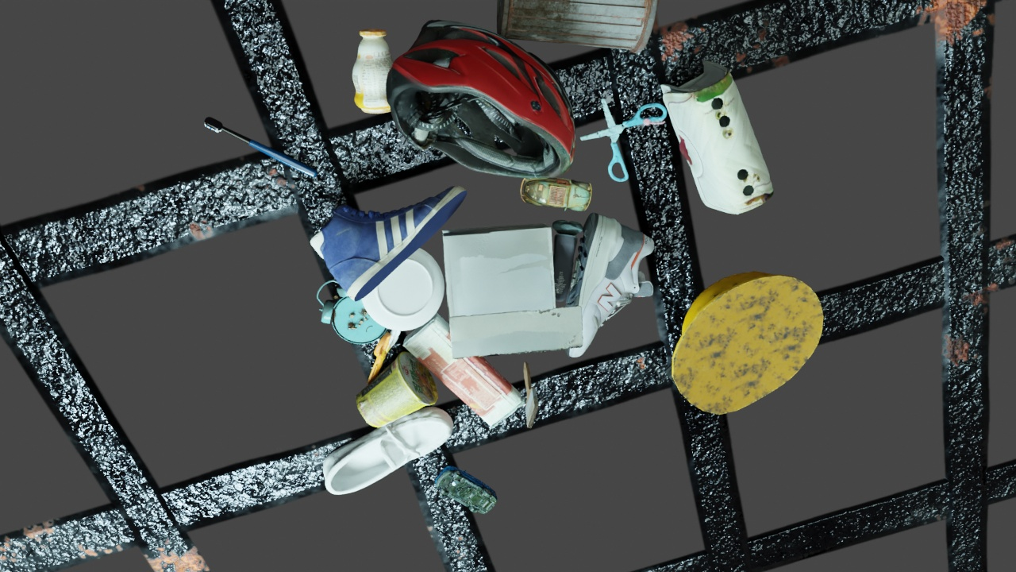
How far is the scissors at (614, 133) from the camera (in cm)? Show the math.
Opposite edges: (660, 103), (611, 179)
Real span parallel to the image plane ≈ 13.7 cm
Span in pixels = sqrt((660 - 611)^2 + (179 - 103)^2) = 90 px
Focal length ≈ 730 px
Distance = focal length * real span / span in pixels = 730 * 13.7 / 90 = 111.1 cm
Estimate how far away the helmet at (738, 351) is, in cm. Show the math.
Opposite edges: (677, 342), (818, 342)
Real span parallel to the image plane ≈ 23.2 cm
Span in pixels = 818 - 677 = 141 px
Distance = focal length * real span / span in pixels = 730 * 23.2 / 141 = 120.1 cm
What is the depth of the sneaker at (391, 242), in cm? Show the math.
Opposite edges: (346, 292), (463, 187)
Real span parallel to the image plane ≈ 23.4 cm
Span in pixels = sqrt((463 - 346)^2 + (292 - 187)^2) = 157 px
Distance = focal length * real span / span in pixels = 730 * 23.4 / 157 = 108.8 cm
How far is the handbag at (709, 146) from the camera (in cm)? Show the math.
Opposite edges: (703, 61), (757, 206)
Real span parallel to the image plane ≈ 22.5 cm
Span in pixels = sqrt((757 - 703)^2 + (206 - 61)^2) = 155 px
Distance = focal length * real span / span in pixels = 730 * 22.5 / 155 = 106.0 cm
